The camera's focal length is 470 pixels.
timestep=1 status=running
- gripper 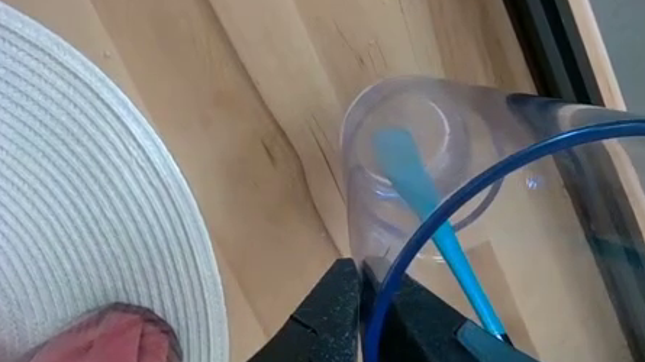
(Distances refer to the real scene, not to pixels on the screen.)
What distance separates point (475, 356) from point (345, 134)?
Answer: About 0.185 m apart.
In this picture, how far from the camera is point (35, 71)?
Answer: It's roughly 0.228 m from the lens.
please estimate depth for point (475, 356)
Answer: 0.064 m, roughly.
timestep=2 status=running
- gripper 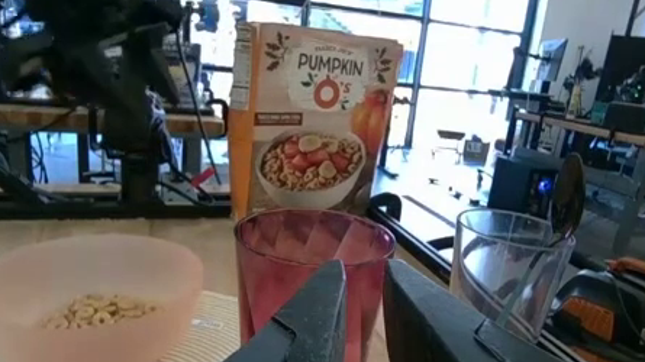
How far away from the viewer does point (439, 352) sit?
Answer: Depth: 0.071 m.
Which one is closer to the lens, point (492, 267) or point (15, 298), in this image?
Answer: Point (492, 267) is in front.
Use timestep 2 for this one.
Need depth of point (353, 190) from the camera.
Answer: 0.702 m from the camera.
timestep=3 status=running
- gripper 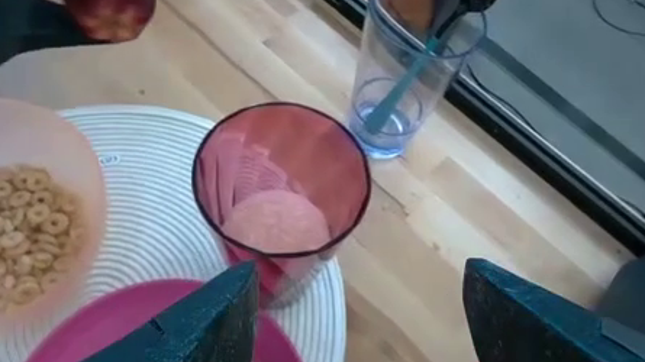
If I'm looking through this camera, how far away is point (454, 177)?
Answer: Estimated at 0.458 m.
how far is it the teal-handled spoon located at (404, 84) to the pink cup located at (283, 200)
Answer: Looks like 0.122 m.
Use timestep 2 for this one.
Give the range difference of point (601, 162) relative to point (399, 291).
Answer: 3.488 m more distance.
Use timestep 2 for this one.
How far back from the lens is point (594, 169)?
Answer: Its depth is about 3.536 m.
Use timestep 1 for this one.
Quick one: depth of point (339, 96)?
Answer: Approximately 0.242 m.
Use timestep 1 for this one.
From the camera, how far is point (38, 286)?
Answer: The depth is 0.236 m.
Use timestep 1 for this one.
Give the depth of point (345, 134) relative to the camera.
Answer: Estimated at 0.242 m.
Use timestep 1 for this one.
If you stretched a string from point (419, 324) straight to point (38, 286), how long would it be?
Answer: Just about 0.229 m.
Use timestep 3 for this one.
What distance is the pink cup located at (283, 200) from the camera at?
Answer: The pink cup located at (283, 200) sits about 0.333 m away.
